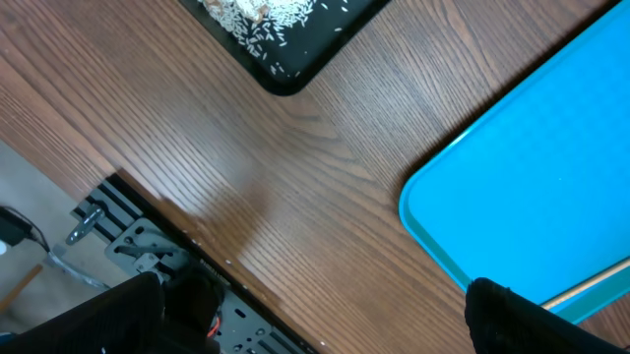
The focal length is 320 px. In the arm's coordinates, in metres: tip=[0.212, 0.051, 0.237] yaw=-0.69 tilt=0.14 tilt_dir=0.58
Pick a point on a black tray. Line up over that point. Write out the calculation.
Black tray: pixel (313, 39)
Going straight down, the gripper lands at: (305, 134)
Offset right in the image ≈ 0.007 m
Offset up in the image ≈ 0.092 m
Image right, in the arm's axes = (cos(yaw), sin(yaw)) = (cos(-0.69), sin(-0.69)) = (0.771, -0.637)
Image up, in the arm's axes = (-sin(yaw), cos(yaw)) = (0.637, 0.771)
Move = offset right × image right + offset up × image up = 0.007 × (0.771, -0.637) + 0.092 × (0.637, 0.771) = (0.064, 0.066) m
Target = tip + move = (0.212, 0.051) + (0.064, 0.066) = (0.276, 0.117) m
Length of the move = √(0.064² + 0.066²) = 0.092 m
Lined up already (within 0.02 m)? 0.092 ≥ 0.02, so no
